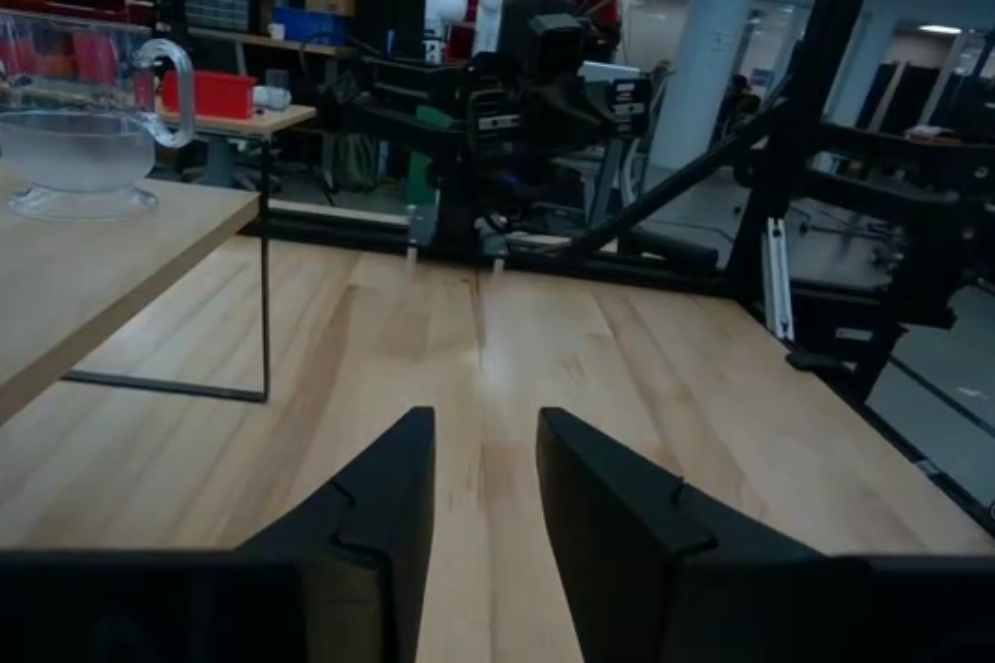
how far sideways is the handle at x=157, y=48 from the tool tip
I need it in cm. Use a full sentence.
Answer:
The lateral offset of the handle at x=157, y=48 from the gripper fingertips is 13.9 cm to the left.
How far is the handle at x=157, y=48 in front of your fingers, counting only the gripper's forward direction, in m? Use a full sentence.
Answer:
For the fingertips to be even with the handle at x=157, y=48, the arm must advance 0.198 m.
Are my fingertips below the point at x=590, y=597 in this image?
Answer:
No.
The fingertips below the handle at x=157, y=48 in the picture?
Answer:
Yes.
